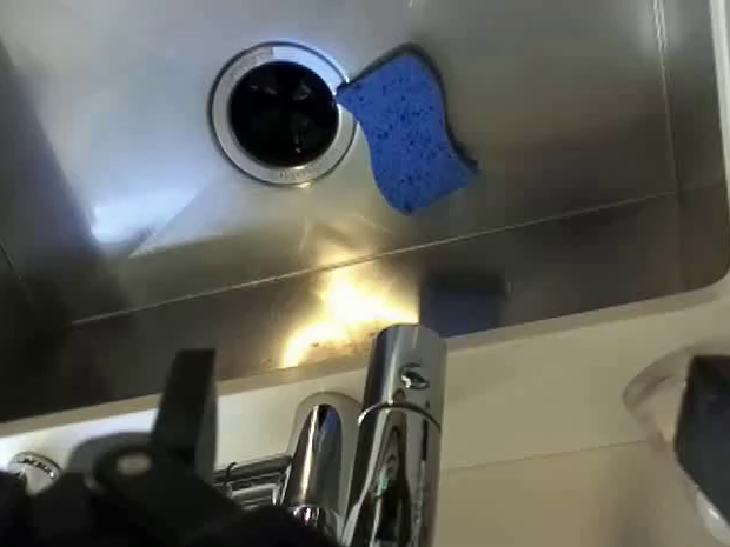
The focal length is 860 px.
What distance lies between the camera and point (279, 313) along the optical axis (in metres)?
0.703

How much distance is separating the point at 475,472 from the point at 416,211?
21.3 centimetres

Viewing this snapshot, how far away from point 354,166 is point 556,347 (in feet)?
0.750

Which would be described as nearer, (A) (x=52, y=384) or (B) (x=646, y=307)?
(B) (x=646, y=307)

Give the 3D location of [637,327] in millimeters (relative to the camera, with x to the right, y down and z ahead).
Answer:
(169, 34, 559)

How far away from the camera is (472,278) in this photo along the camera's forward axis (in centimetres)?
67.2

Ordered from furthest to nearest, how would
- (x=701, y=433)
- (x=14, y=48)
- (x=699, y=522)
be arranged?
(x=14, y=48) > (x=699, y=522) > (x=701, y=433)

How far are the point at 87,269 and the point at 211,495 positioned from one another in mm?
695

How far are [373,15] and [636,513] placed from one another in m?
0.388

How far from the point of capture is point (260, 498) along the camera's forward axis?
540mm

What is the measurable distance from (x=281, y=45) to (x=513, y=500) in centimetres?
37.2

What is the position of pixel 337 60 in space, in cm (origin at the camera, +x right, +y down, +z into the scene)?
(-2.2, -16.2, 66.3)

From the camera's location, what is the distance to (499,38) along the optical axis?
648 mm

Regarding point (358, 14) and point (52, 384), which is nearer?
point (358, 14)

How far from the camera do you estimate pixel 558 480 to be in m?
0.591

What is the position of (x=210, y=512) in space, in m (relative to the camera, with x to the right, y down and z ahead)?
(-0.018, 0.028, 0.099)

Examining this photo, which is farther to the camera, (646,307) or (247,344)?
(247,344)

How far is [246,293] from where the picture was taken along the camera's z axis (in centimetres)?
74.8

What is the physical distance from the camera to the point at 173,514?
0.102 metres

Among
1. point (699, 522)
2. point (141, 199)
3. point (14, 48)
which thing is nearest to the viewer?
point (699, 522)

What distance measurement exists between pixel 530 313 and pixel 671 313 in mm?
96

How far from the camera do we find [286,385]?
601 millimetres

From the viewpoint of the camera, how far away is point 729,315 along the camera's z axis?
551 millimetres
